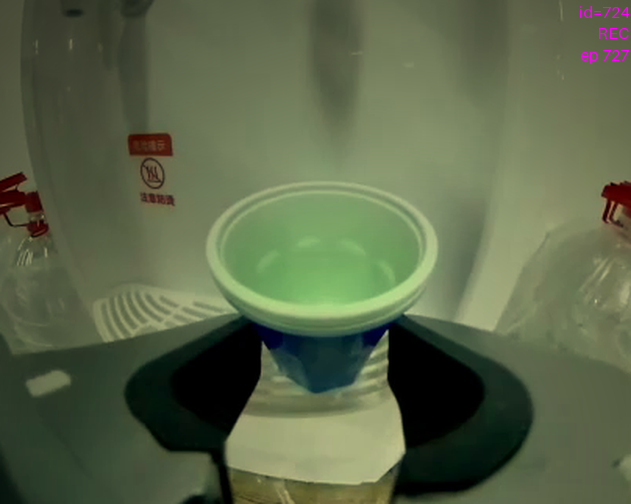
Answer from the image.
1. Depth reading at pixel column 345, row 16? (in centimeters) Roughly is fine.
7
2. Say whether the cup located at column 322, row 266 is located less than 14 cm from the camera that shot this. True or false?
True.
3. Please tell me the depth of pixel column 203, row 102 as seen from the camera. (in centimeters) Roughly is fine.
10
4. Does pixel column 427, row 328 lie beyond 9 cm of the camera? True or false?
False.
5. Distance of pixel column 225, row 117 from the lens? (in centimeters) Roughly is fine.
10
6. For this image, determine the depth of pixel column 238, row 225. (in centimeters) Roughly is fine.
8
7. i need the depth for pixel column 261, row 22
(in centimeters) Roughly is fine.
8
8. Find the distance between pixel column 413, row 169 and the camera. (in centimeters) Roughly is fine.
11
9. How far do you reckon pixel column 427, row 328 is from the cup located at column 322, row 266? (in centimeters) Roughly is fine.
5
